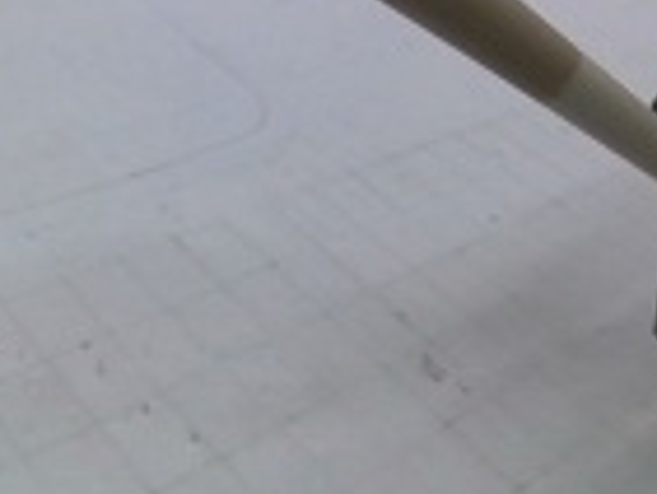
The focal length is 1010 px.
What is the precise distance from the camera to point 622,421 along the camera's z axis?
28.9 cm

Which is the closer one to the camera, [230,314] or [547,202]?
[230,314]

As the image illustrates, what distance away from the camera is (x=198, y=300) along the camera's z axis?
0.932ft

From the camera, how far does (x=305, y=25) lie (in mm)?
434

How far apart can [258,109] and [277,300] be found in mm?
102

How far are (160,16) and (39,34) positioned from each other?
0.187 feet

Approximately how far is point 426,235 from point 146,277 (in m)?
0.10

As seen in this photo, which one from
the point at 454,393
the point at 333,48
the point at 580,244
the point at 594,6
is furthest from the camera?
the point at 594,6

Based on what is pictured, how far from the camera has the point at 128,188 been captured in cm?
31.5

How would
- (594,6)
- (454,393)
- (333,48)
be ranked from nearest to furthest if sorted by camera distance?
(454,393)
(333,48)
(594,6)

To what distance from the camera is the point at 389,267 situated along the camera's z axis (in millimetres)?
317

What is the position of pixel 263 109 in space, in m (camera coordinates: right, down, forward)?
(-0.025, -0.051, 0.371)

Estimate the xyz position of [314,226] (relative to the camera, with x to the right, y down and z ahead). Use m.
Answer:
(-0.005, -0.007, 0.324)

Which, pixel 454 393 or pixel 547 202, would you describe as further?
pixel 547 202

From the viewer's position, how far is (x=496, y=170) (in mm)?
376

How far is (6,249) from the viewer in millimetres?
280

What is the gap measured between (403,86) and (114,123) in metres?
0.13

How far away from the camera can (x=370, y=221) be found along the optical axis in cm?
33.3

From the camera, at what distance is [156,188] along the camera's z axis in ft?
1.05

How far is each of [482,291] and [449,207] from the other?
42 millimetres

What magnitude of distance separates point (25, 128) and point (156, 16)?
0.348ft

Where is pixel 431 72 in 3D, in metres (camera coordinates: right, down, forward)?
(0.042, -0.074, 0.427)
